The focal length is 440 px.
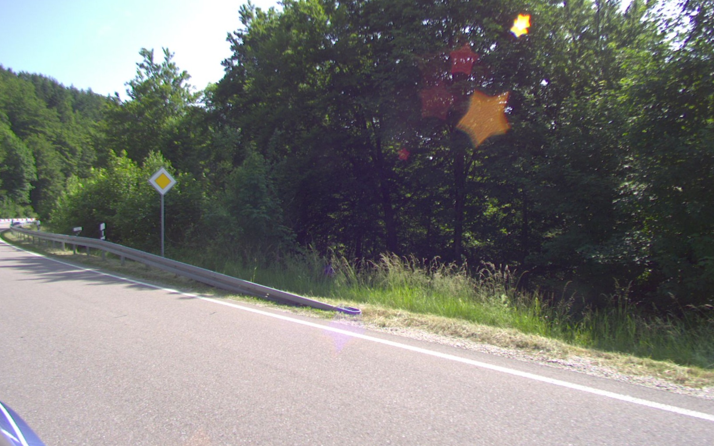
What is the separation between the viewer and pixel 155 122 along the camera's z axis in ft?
175

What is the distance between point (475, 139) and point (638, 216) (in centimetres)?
584

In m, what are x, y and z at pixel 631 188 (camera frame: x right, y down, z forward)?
(7.19, -0.87, 11.41)

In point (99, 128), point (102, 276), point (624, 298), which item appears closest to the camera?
point (102, 276)

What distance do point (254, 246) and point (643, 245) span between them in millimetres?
11380

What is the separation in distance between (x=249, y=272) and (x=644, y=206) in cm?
1002

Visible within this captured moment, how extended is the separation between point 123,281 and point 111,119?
47809 millimetres

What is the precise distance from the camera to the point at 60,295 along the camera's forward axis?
27.9ft

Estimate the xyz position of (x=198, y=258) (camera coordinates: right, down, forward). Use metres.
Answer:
(-5.43, 1.18, 15.24)

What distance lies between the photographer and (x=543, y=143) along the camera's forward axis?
639 inches

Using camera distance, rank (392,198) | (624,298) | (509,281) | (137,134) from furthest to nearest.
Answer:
1. (137,134)
2. (392,198)
3. (509,281)
4. (624,298)

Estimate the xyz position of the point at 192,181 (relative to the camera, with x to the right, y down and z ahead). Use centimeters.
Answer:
(-719, -177, 1928)

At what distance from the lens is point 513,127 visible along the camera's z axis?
15.5 meters

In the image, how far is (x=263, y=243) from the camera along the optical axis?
1480cm

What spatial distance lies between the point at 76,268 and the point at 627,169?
56.6 feet

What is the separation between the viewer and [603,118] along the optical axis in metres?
12.6

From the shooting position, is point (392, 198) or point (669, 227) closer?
point (669, 227)

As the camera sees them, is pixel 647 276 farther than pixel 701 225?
Yes

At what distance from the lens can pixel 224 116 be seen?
3548 cm

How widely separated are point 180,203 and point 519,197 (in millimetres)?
13577

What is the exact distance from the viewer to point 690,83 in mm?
9579

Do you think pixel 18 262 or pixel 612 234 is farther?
pixel 18 262

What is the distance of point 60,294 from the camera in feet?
29.0
